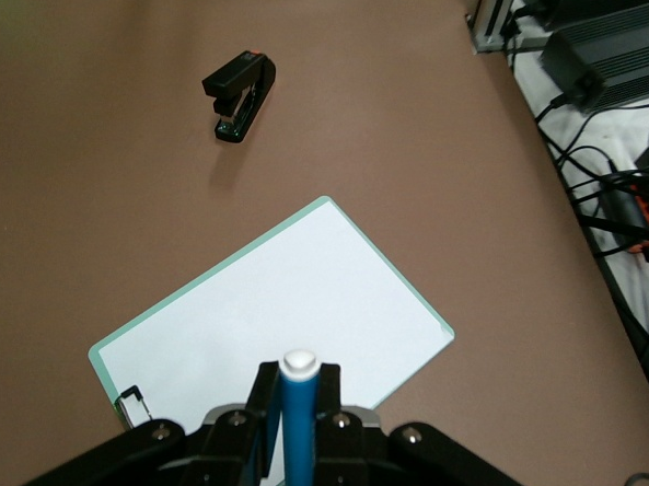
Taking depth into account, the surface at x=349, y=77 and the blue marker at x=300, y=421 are 21.8 inches apart.
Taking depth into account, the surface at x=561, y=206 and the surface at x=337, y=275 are 11.2 inches apart.
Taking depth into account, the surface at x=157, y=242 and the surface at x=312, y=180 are 7.8 inches apart.
